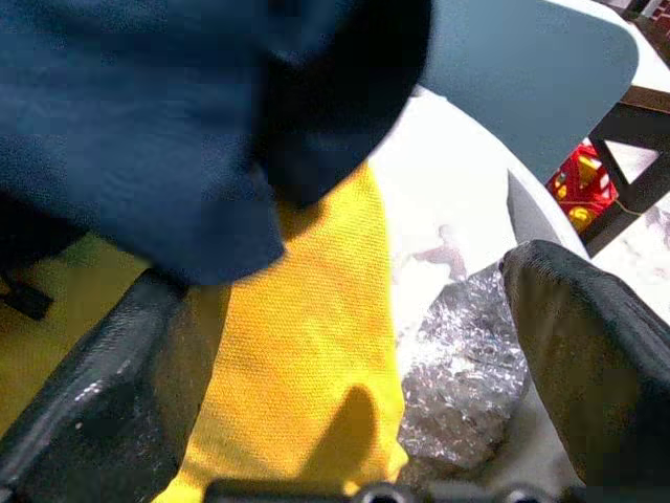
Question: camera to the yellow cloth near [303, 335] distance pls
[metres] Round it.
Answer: Around 0.12 metres.

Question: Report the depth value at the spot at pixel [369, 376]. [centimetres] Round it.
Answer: Around 13 centimetres.

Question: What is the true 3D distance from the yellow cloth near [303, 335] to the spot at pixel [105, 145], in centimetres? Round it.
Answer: Around 7 centimetres.

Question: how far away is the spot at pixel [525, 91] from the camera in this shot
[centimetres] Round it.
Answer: Around 25 centimetres.

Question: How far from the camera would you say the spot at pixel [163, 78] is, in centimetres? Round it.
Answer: Around 7 centimetres.

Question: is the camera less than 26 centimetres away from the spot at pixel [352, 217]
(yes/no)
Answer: Yes.

